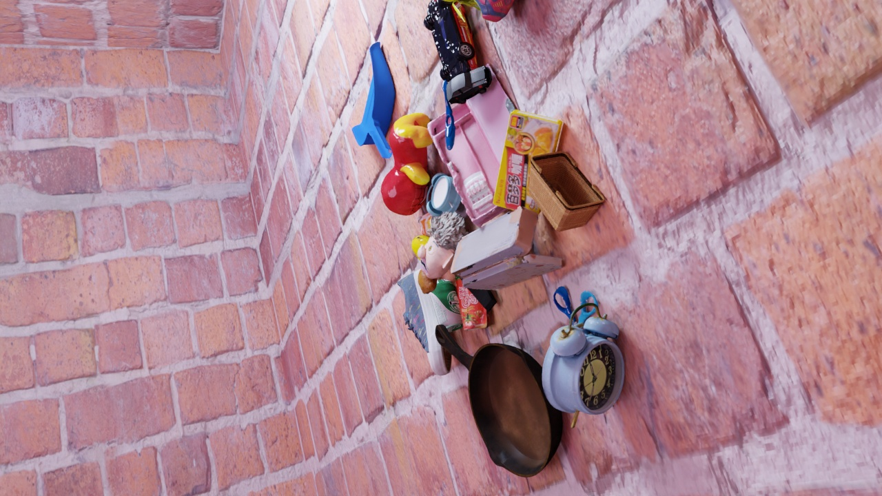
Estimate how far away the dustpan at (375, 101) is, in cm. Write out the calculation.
Edge pixels: (377, 41), (372, 144)
Real span across the view ≈ 24.2 cm
Span in the image = √((377 − 372)² + (144 − 41)²) = 103 px
Focal length ≈ 630 px
Depth = focal length × real span / span in the image = 630 × 24.2 / 103 = 148.0 cm
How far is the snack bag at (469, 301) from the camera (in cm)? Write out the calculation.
Edge pixels: (459, 278), (468, 329)
Real span across the view ≈ 9.9 cm
Span in the image = √((468 − 459)² + (329 − 278)²) = 52 px
Depth = focal length × real span / span in the image = 630 × 9.9 / 52 = 119.9 cm
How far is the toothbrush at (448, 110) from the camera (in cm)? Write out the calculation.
Edge pixels: (447, 80), (451, 149)
Real span across the view ≈ 12.1 cm
Span in the image = √((451 − 447)² + (149 − 80)²) = 69 px
Depth = focal length × real span / span in the image = 630 × 12.1 / 69 = 110.5 cm
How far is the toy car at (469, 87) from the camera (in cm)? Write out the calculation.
Edge pixels: (446, 96), (491, 73)
Real span across the view ≈ 8.6 cm
Span in the image = √((491 − 446)² + (96 − 73)²) = 51 px
Depth = focal length × real span / span in the image = 630 × 8.6 / 51 = 106.2 cm
